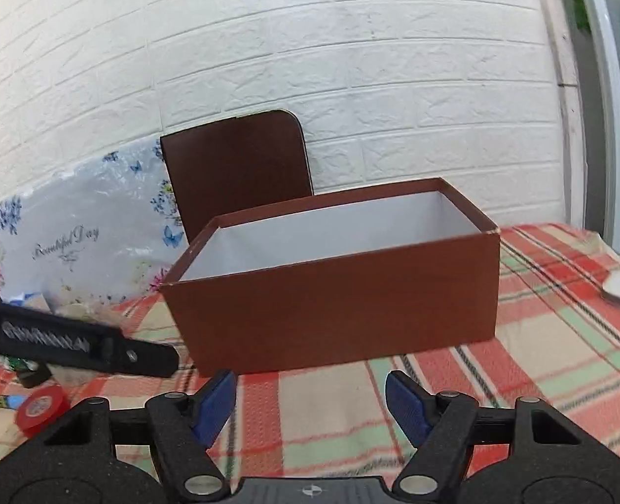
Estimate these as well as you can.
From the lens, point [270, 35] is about 49.6 centimeters away.
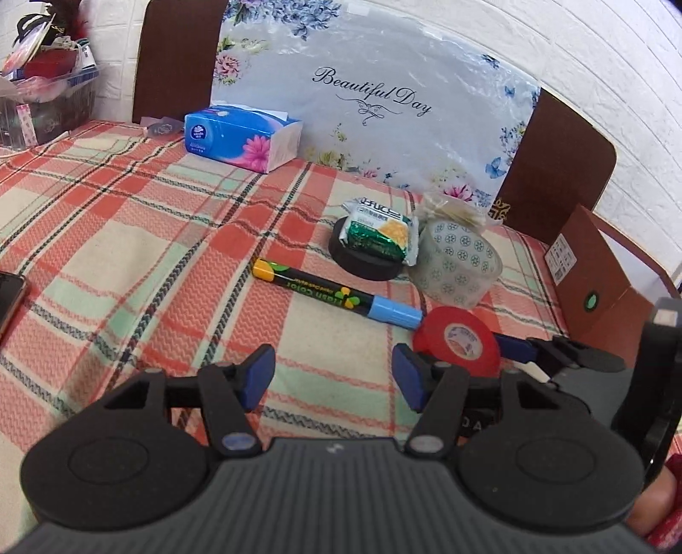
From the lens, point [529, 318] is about 30.7 centimeters away.
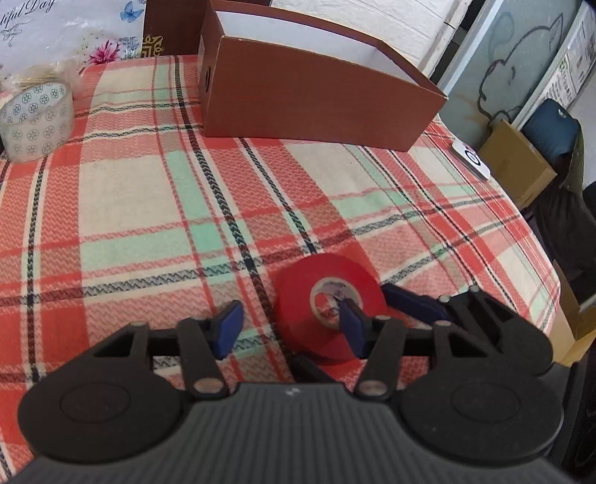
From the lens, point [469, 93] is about 74.5 centimeters away.
